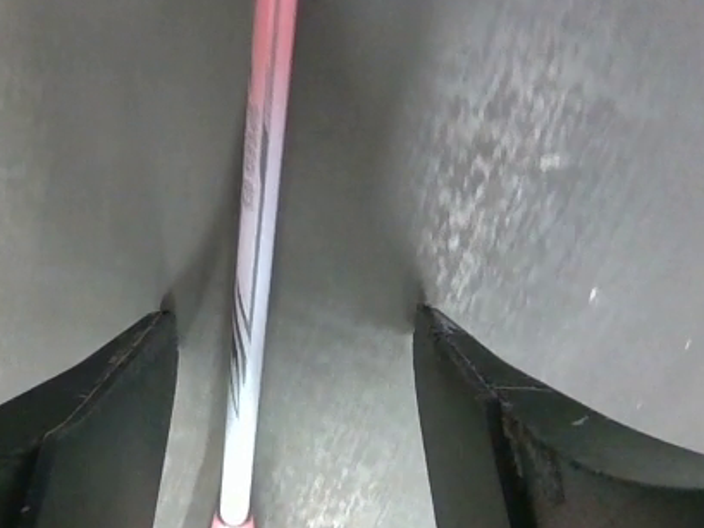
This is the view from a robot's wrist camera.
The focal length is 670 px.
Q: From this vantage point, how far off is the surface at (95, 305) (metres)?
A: Close to 0.145m.
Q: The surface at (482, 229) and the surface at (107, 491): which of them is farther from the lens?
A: It would be the surface at (482, 229).
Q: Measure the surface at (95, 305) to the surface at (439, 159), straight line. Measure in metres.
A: It's about 0.081m.
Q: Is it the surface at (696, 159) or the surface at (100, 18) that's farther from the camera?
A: That would be the surface at (696, 159).
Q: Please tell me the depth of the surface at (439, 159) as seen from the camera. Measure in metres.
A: 0.137m or so.
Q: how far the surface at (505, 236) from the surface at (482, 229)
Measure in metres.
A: Best guess: 0.005m.
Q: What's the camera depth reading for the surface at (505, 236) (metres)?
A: 0.147m.
